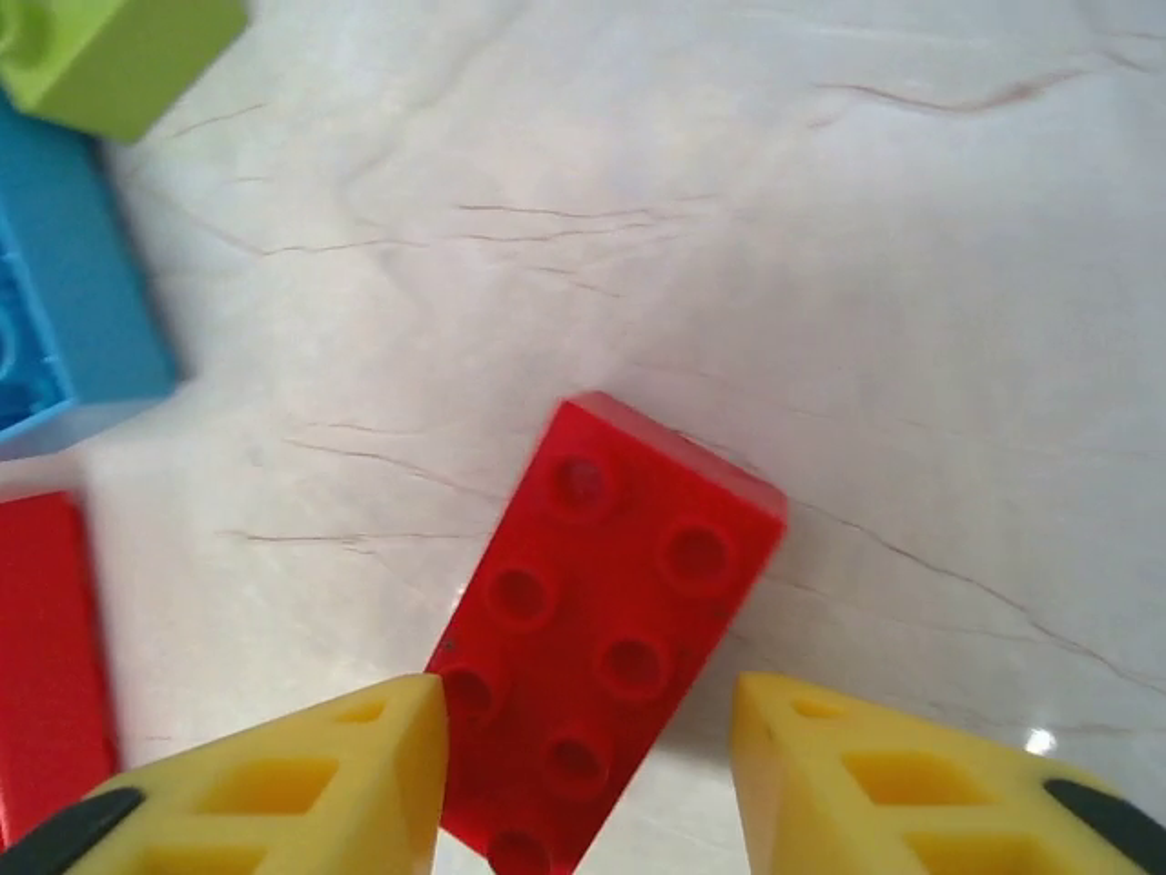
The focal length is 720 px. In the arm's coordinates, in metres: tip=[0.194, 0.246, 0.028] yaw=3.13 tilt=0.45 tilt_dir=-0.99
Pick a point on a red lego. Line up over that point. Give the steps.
Red lego: pixel (616, 611)
Spot straight below the gripper: (585, 710)
Error right in the picture ~ 0.005 m
Error up in the picture ~ 0.014 m
Picture right, in the arm's axes = (cos(yaw), sin(yaw)) = (cos(3.13), sin(3.13)) = (-1.000, 0.012)
Picture up, in the arm's axes = (-sin(yaw), cos(yaw)) = (-0.012, -1.000)
Move = error right * picture right + error up * picture up = 0.005 * (-1.000, 0.012) + 0.014 * (-0.012, -1.000) = (-0.005, -0.014) m
Goal = tip + move = (0.194, 0.246) + (-0.005, -0.014) = (0.189, 0.232) m
Length of the move = sqrt((-0.005)**2 + (-0.014)**2) = 0.015 m
Already lined up (within 0.02 m)? 0.015 < 0.02, so yes
